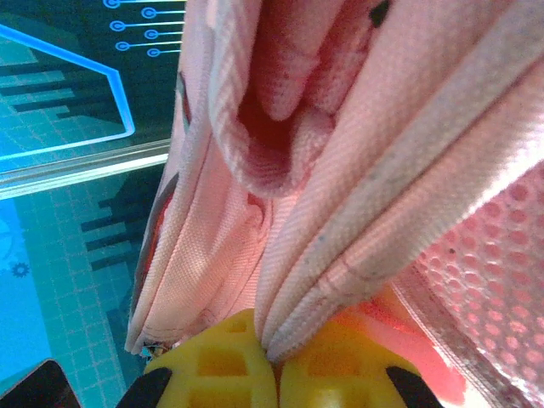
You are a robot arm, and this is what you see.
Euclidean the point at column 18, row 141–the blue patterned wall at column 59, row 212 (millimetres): 180
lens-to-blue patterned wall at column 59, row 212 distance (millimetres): 701
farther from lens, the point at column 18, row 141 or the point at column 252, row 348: point at column 18, row 141
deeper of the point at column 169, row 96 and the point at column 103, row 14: point at column 169, row 96
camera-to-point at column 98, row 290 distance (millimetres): 692
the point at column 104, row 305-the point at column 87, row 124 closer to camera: point at column 87, row 124
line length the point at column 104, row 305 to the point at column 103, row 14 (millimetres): 550
